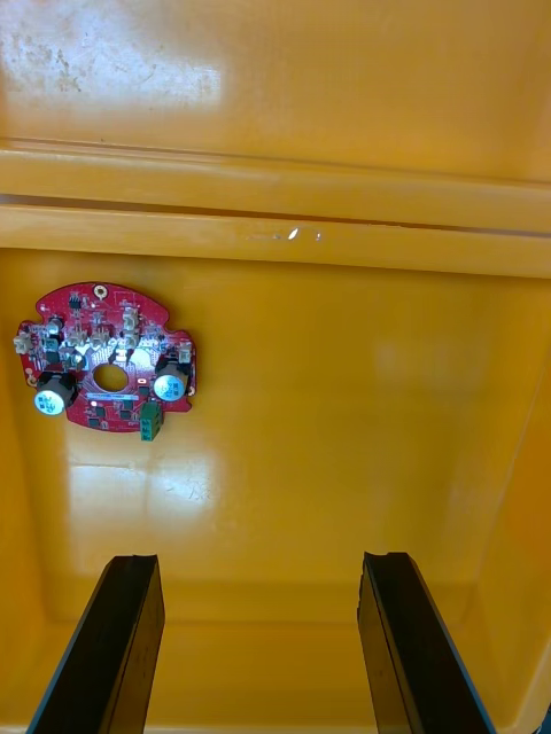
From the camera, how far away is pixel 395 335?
0.802 ft

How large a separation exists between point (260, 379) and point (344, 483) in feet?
0.293

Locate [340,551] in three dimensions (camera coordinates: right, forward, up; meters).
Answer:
(0.051, 0.300, -0.131)

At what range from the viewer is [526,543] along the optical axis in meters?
0.269

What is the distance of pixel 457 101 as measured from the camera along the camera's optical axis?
0.668ft

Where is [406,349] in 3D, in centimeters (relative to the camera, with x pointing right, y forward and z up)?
(7.8, 24.8, 0.4)

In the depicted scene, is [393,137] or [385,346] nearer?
[393,137]

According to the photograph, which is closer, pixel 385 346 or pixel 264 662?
pixel 385 346

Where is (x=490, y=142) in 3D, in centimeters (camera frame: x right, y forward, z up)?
(10.7, 21.1, 10.1)

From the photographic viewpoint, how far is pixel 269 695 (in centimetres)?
28.8

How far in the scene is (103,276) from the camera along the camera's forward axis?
0.227 m

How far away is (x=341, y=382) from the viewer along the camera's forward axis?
0.833 ft

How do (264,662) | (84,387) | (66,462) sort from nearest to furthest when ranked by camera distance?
(84,387) → (66,462) → (264,662)

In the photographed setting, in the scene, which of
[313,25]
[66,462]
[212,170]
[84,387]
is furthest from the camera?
[66,462]

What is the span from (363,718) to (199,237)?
1.013 feet

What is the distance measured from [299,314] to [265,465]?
0.314 feet

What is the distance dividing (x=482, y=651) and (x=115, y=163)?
0.361 meters

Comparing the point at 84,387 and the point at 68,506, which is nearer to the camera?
the point at 84,387

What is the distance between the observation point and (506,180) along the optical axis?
216 millimetres

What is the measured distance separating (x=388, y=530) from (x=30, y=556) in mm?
232

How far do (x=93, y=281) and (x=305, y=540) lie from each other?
0.681ft

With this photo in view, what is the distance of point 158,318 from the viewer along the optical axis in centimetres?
22.6

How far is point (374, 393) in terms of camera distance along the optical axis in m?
0.257
